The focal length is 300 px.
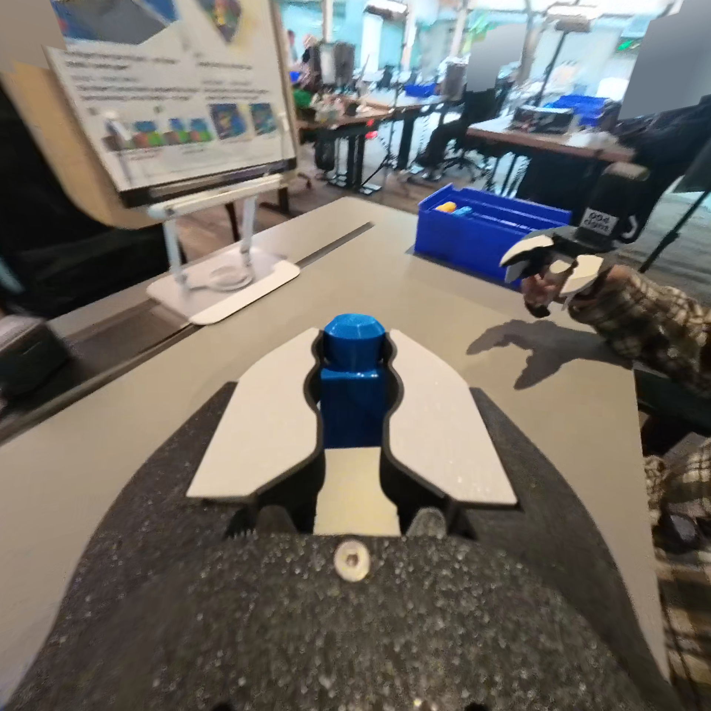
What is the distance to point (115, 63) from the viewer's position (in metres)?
0.290

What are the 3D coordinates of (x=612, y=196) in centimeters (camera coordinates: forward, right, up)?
(36.7, 31.6, 19.5)

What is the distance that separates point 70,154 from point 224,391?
366mm

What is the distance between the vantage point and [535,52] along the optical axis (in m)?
1.755

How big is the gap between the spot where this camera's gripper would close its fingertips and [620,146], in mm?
2083

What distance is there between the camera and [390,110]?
2.751 m

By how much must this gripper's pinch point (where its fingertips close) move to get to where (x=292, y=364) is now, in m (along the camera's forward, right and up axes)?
(-0.042, -0.021, -0.013)

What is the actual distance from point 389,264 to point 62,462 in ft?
1.901

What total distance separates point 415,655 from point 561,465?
37.6 cm

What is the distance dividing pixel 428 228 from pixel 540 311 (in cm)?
29.3

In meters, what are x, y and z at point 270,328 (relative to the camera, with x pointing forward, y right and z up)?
(0.459, -0.131, 0.042)

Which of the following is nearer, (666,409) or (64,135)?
(64,135)

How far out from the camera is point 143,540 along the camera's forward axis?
2.16 inches

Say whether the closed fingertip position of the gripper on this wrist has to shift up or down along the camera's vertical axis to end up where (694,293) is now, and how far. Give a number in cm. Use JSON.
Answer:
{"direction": "up", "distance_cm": 44.4}

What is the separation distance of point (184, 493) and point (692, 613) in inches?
17.86

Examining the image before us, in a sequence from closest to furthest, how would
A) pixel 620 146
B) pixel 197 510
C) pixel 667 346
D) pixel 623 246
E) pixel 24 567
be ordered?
pixel 197 510 < pixel 24 567 < pixel 667 346 < pixel 620 146 < pixel 623 246

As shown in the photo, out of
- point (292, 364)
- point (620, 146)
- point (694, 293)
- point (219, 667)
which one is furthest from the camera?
point (694, 293)

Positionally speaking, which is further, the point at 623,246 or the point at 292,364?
the point at 623,246

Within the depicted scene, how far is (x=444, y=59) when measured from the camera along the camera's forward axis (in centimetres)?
441.7

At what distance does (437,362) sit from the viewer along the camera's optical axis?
0.105 m

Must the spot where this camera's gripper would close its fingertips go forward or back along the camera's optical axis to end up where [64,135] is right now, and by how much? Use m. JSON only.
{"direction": "forward", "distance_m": 0.135}

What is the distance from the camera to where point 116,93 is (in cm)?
29.8

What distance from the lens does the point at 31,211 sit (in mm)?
789

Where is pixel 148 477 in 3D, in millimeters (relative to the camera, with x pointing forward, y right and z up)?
(65, -45, -27)

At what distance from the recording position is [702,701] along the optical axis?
242 mm

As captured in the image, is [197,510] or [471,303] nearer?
[197,510]

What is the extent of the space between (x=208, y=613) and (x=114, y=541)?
2.6cm
